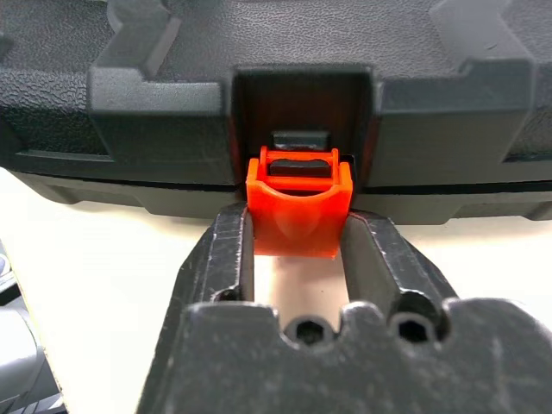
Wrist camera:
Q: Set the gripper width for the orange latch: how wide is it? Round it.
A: around 3 centimetres
